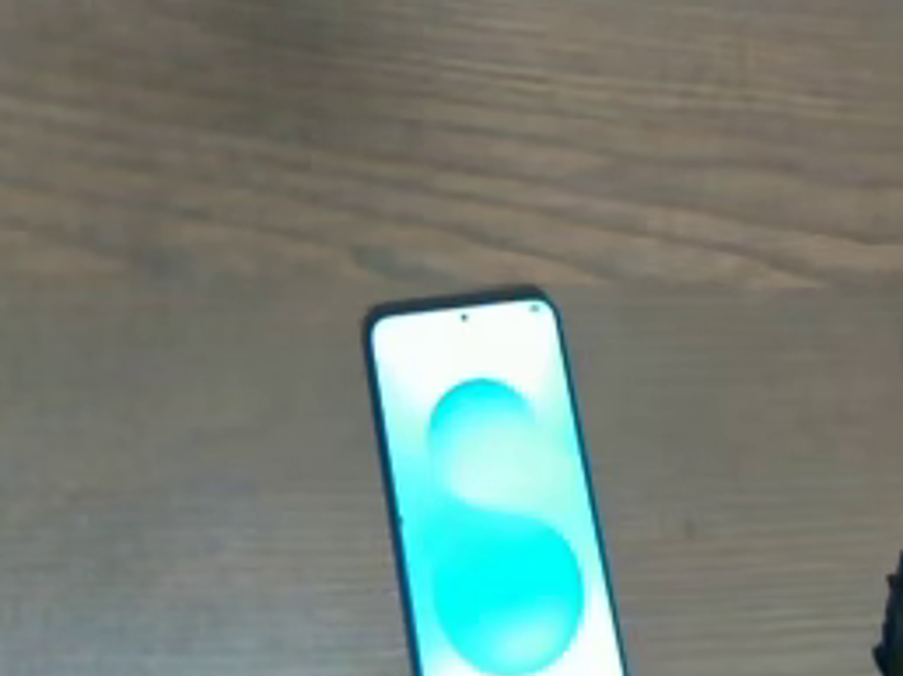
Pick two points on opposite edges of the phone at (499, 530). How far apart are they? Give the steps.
Actual size ≈ 7.5 cm
Edges: (397, 546), (598, 515)
Size in pixels = √((598 - 397)² + (546 - 515)²) = 203 px
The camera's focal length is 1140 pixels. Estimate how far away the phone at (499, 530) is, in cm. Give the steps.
Distance = focal length · actual size / size in pixels = 1140 · 7.5 / 203 = 42.1 cm
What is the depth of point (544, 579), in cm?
39.9
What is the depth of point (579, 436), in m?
0.421
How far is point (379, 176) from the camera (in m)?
0.436
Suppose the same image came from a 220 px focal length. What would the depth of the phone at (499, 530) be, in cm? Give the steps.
Distance = focal length · actual size / size in pixels = 220 · 7.5 / 203 = 8.1 cm
